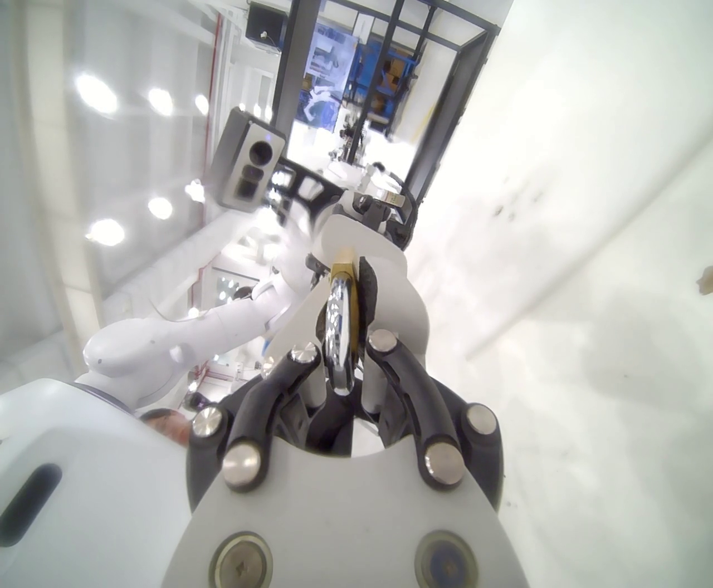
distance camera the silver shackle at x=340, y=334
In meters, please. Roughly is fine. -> 0.10
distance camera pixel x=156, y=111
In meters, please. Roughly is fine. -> 3.62
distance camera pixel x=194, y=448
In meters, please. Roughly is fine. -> 0.07
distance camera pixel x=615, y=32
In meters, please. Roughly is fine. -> 0.17
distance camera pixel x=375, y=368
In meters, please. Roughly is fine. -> 0.09
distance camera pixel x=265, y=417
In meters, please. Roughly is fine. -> 0.07
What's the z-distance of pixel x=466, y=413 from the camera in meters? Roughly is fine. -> 0.07
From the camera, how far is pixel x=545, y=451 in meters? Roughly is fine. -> 0.16
